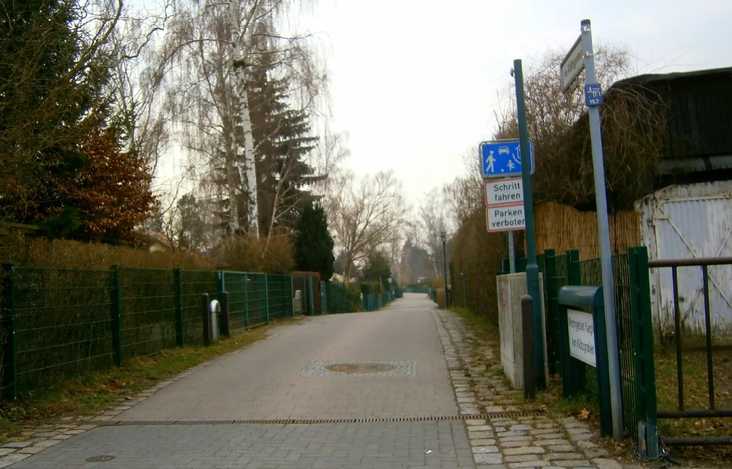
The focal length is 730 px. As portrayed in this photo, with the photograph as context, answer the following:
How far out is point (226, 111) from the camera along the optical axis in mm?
28054

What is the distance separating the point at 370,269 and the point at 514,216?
64895 millimetres

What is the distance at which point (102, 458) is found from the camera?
6.59 m

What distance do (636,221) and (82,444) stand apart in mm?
8610

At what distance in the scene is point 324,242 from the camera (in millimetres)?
43479

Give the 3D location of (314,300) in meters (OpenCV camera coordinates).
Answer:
(-2.34, 2.98, 33.17)

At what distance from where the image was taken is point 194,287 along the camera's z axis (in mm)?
15334

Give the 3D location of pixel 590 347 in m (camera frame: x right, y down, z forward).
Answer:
(2.04, 1.03, 6.67)

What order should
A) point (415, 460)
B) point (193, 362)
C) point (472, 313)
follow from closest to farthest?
point (415, 460) → point (193, 362) → point (472, 313)

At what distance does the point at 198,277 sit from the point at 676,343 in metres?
11.6

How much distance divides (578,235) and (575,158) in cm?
141

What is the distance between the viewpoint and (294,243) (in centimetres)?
4237

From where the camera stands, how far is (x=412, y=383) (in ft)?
33.7

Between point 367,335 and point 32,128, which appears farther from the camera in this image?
point 367,335

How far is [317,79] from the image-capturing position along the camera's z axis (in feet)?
86.8

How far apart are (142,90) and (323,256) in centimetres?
2006

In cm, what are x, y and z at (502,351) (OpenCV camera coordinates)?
(192, 166, 1034)

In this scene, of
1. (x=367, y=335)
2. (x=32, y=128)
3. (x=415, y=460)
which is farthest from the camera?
(x=367, y=335)

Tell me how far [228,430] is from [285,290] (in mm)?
18888

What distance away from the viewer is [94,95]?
1471 centimetres

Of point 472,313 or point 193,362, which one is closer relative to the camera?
point 193,362

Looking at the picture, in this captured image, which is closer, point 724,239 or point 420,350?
point 724,239

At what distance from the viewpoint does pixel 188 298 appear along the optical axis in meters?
14.9
